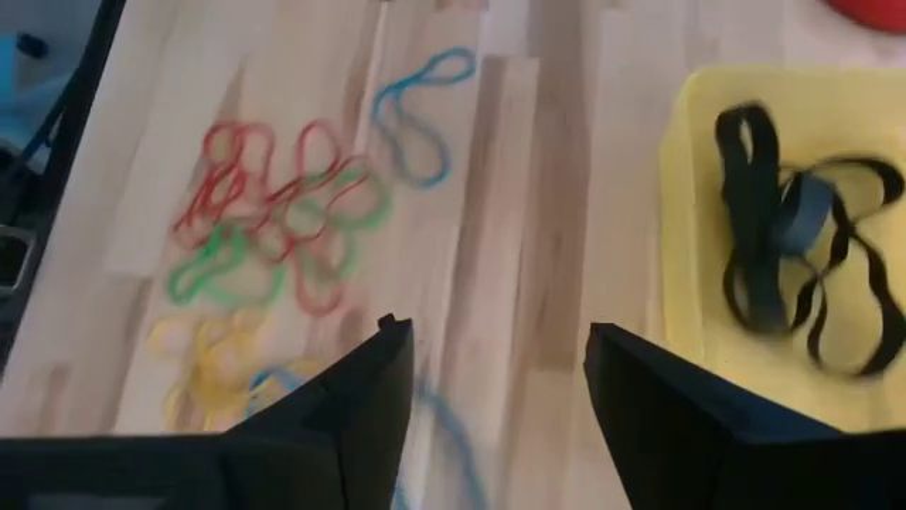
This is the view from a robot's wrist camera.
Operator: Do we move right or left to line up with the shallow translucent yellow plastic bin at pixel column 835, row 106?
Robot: The side of the gripper that the shallow translucent yellow plastic bin at pixel column 835, row 106 is on is the right.
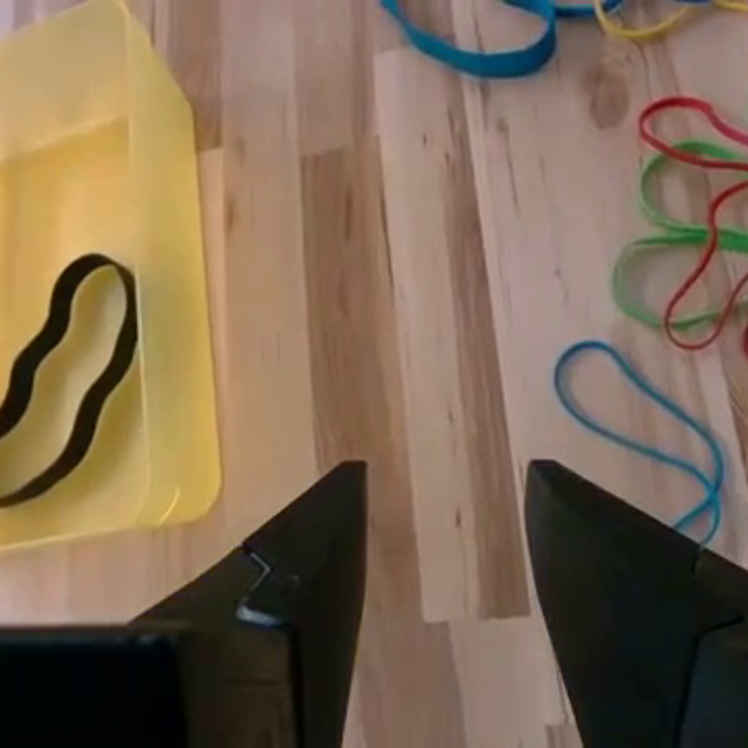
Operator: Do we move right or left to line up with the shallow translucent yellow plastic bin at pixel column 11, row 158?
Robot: The side of the gripper that the shallow translucent yellow plastic bin at pixel column 11, row 158 is on is the left.
